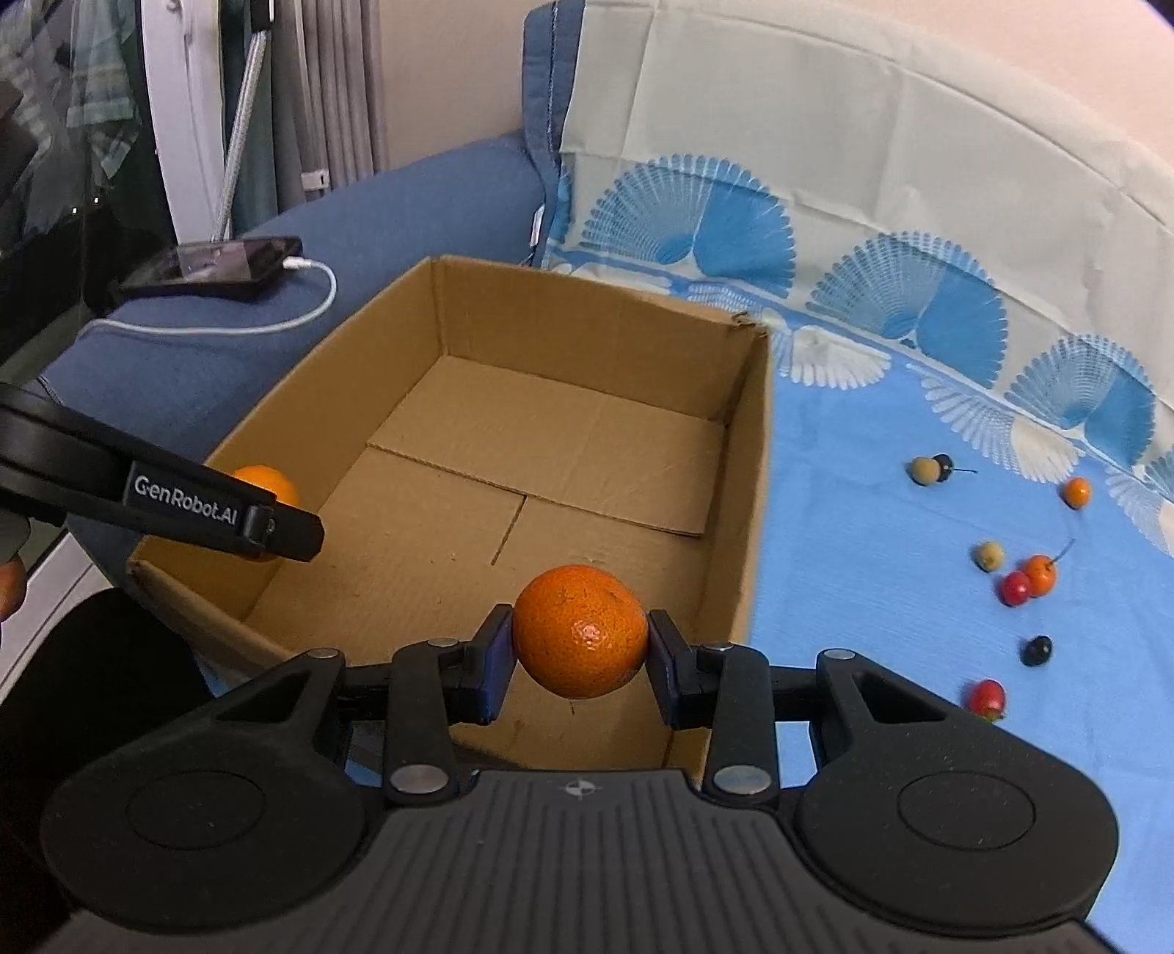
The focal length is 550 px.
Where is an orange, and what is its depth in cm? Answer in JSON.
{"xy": [580, 627], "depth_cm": 12.5}
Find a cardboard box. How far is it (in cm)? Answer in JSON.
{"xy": [495, 425], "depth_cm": 43.4}
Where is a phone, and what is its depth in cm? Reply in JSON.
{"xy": [238, 269], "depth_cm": 32.3}
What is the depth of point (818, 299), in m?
0.600
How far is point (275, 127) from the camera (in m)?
0.632
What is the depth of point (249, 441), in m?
0.279
